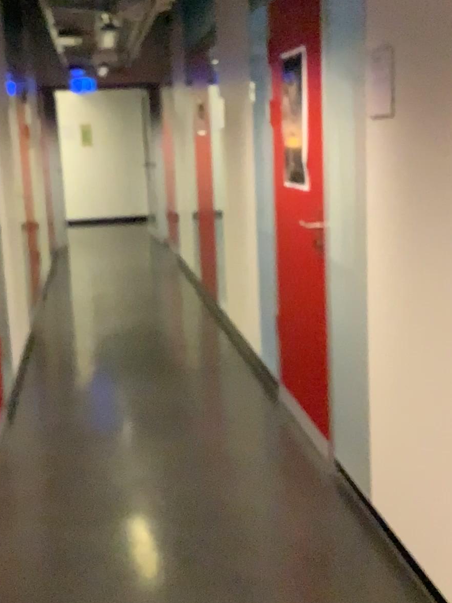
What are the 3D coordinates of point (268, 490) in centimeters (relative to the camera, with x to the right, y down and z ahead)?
(17, 78, 346)

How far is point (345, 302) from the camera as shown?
337 cm

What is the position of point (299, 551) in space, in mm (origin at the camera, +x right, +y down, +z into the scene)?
(257, 879, 2975)

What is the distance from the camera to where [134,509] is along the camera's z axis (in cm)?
331

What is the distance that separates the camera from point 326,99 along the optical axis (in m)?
3.43

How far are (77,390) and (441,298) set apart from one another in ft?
9.59

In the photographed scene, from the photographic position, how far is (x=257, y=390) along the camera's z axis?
191 inches

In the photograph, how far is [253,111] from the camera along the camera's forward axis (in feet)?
15.7

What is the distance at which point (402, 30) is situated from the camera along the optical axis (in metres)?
2.49

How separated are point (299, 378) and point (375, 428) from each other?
3.48 ft

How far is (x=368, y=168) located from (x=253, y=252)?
2043mm

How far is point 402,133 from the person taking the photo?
8.37ft

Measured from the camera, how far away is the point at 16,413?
14.5ft

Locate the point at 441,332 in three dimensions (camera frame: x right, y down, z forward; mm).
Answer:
(607, 88, 2380)

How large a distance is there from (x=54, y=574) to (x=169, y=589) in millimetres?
425

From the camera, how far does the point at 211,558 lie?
2921mm
